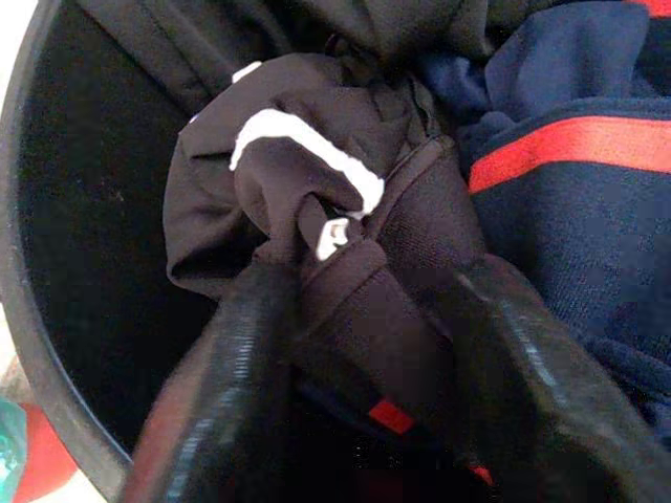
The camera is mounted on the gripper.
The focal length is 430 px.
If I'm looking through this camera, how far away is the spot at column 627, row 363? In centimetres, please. 9.7
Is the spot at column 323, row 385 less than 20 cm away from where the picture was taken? yes
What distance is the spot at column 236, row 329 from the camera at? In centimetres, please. 6.6
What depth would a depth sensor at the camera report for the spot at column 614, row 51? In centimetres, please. 14.2
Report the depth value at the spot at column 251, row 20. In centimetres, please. 19.8
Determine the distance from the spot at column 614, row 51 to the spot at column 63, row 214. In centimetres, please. 19.9
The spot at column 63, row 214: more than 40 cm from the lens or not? no
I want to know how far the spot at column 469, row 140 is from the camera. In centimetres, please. 18.1
